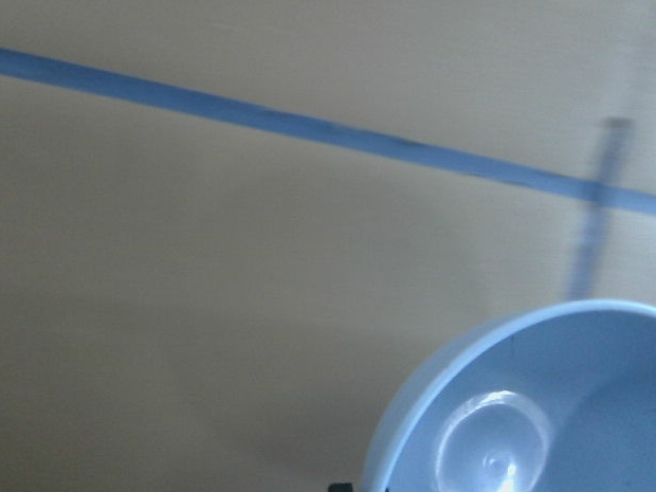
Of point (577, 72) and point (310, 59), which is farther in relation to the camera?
point (577, 72)

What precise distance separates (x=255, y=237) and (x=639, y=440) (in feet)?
0.543

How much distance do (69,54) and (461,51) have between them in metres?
0.166

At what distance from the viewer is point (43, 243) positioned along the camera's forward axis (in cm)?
19.3

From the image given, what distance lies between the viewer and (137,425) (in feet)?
0.656

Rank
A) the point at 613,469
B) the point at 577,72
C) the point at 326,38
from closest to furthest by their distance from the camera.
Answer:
1. the point at 613,469
2. the point at 326,38
3. the point at 577,72

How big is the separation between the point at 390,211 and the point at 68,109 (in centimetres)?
13.9

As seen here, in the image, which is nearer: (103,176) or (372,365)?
(103,176)

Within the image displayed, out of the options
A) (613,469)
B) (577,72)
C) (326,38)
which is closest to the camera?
(613,469)

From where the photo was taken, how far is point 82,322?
0.643 feet

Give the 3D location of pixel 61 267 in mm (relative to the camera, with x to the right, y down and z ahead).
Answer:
(-106, 8, 194)

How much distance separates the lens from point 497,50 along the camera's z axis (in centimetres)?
22.5

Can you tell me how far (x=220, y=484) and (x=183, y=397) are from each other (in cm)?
4.0

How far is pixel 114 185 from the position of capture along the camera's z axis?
19.8 cm

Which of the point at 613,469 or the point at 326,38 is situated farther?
the point at 326,38

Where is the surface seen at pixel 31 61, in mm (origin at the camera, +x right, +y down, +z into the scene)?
(-117, -73, 193)

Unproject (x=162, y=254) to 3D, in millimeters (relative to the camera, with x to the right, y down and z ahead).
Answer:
(-68, 3, 201)

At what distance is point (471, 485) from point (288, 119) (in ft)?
0.539

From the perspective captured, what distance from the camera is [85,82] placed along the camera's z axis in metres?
0.196

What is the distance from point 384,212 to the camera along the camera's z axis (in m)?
0.218

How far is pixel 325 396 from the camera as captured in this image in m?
0.215

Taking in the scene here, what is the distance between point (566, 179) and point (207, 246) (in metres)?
0.168

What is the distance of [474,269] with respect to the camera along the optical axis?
0.225 m
